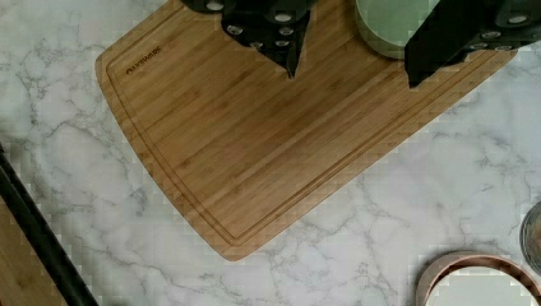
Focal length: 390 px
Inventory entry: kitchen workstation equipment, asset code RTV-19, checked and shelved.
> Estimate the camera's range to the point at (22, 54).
49.4 cm
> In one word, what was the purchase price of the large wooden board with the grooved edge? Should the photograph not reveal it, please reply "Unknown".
Unknown
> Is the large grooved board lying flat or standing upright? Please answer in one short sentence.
It is lying flat on the marbled surface.
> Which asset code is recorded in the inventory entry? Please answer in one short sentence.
The recorded asset code is RTV-19.
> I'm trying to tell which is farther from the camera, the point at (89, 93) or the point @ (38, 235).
the point at (89, 93)
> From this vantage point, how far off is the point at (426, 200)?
43.8 cm
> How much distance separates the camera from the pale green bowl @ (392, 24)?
42.2 cm
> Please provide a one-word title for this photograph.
Countertop
